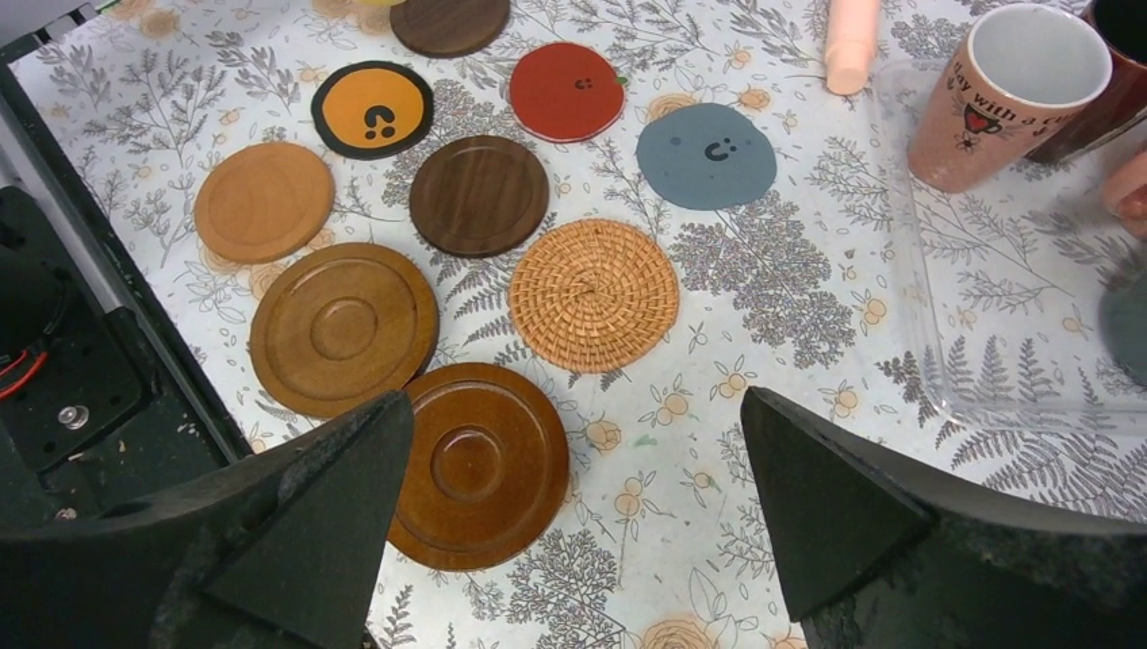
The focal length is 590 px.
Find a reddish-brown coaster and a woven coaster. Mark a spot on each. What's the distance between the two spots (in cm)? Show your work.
Reddish-brown coaster: at (472, 467), depth ≈ 31.2 cm
Woven coaster: at (594, 296), depth ≈ 34.5 cm
Offset across the image ≈ 11.4 cm
Depth offset = 34.5 − 31.2 = 3.3 cm
Straight-line distance = √(offset across the image² + depth offset²) = √(11.4² + 3.3²) = 11.9 cm
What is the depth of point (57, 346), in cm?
34.4
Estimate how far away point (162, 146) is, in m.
0.41
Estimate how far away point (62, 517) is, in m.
0.31
